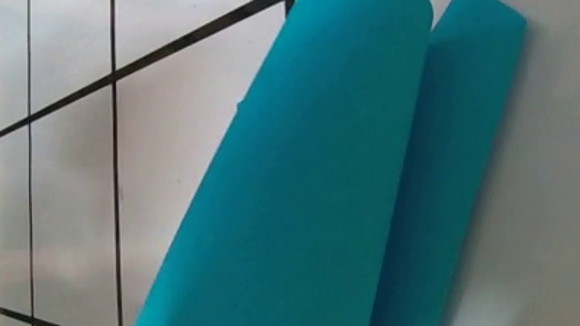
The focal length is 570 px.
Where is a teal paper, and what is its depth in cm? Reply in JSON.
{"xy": [253, 323], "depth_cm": 9.2}
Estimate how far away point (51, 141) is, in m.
0.263
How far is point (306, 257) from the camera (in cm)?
9.2
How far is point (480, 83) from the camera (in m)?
0.098
